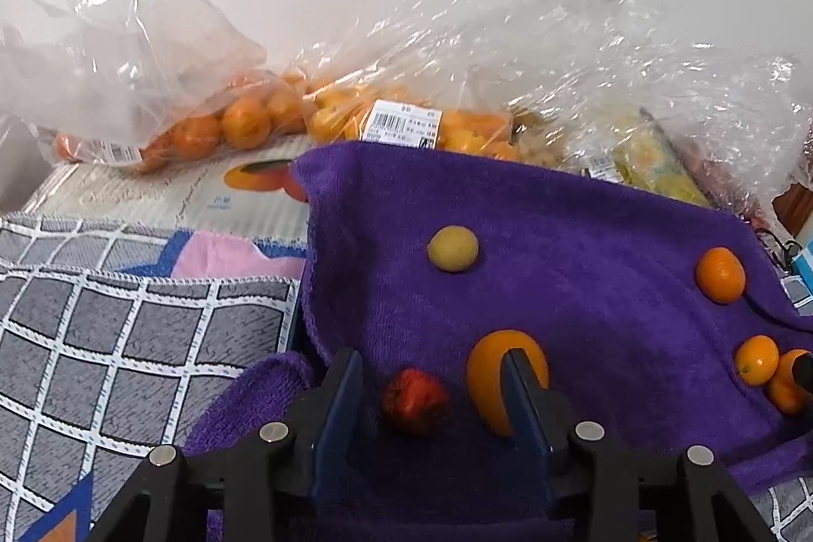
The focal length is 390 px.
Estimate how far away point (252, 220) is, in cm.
21.0
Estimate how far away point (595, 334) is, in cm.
18.9
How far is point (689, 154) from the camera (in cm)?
27.7
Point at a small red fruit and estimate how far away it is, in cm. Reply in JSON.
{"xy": [412, 401], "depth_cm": 12.7}
